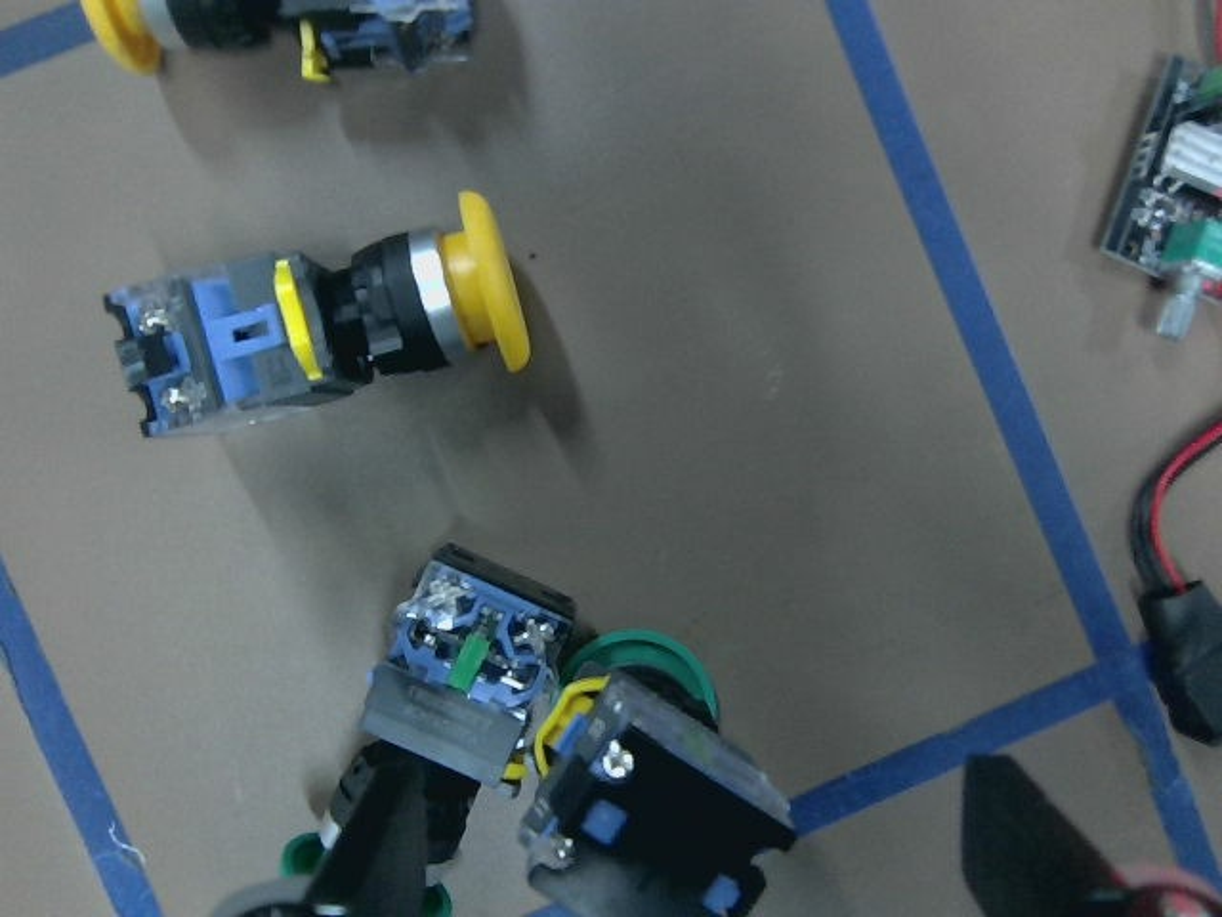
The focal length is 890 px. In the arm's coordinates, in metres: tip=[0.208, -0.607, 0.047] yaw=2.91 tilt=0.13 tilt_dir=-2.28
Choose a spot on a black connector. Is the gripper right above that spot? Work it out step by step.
Black connector: at (1180, 619)
Going straight down, the gripper lands at: (685, 779)
Error right in the image ≈ 0.124 m
Error up in the image ≈ 0.018 m
Image right, in the arm's axes = (cos(yaw), sin(yaw)) = (cos(2.91), sin(2.91)) = (-0.973, 0.230)
Image up, in the arm's axes = (-sin(yaw), cos(yaw)) = (-0.230, -0.973)
Move = error right × image right + error up × image up = 0.124 × (-0.973, 0.230) + 0.018 × (-0.230, -0.973) = (-0.125, 0.011) m
Goal = tip + move = (0.208, -0.607) + (-0.125, 0.011) = (0.083, -0.596) m
Distance to move = √((-0.125)² + 0.011²) = 0.125 m
Lined up (within 0.02 m)? 0.125 ≥ 0.02, so no
